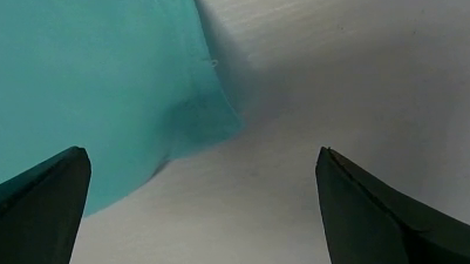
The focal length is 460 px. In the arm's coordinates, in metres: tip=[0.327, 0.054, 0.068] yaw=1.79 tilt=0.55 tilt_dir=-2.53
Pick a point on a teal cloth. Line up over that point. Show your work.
Teal cloth: at (25, 26)
Going straight down, the gripper lands at: (236, 102)
Gap right in the image ≈ -0.096 m
Gap up in the image ≈ 0.029 m
Image right, in the arm's axes = (cos(yaw), sin(yaw)) = (cos(1.79), sin(1.79)) = (-0.217, 0.976)
Image up, in the arm's axes = (-sin(yaw), cos(yaw)) = (-0.976, -0.217)
Move = gap right × image right + gap up × image up = -0.096 × (-0.217, 0.976) + 0.029 × (-0.976, -0.217) = (-0.007, -0.100) m
Goal = tip + move = (0.327, 0.054) + (-0.007, -0.100) = (0.320, -0.046) m
Length of the move = √((-0.007)² + (-0.100)²) = 0.100 m
Lined up before the move (within 0.02 m)? 0.100 ≥ 0.02, so no
